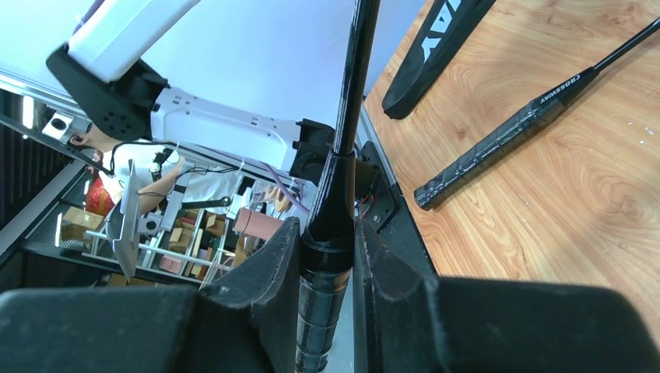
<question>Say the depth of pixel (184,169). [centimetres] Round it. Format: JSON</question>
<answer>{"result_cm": 84}</answer>
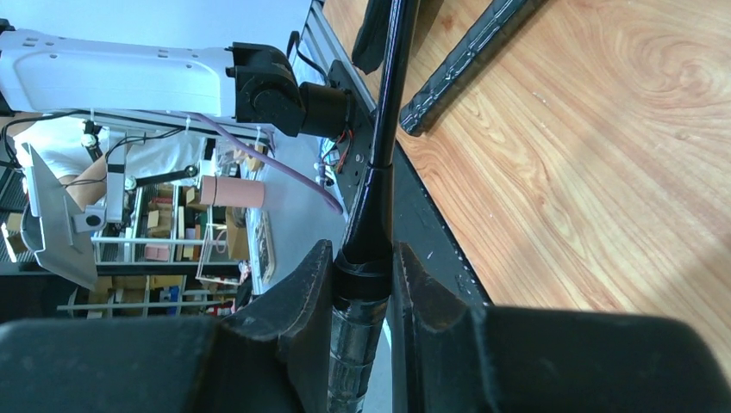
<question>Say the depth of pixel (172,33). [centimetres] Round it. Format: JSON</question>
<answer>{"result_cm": 62}</answer>
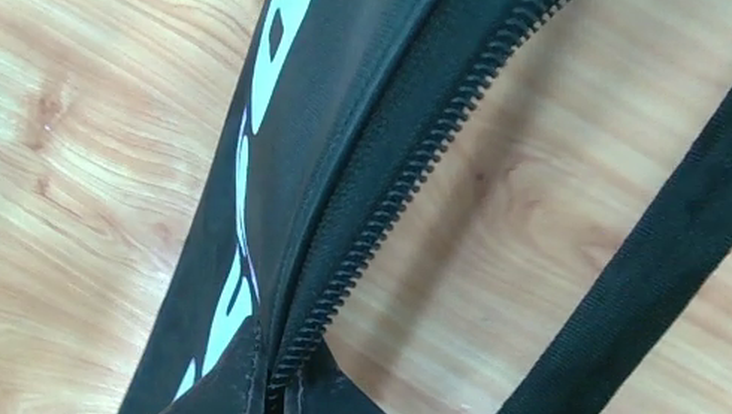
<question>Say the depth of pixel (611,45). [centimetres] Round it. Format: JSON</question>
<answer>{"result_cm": 28}</answer>
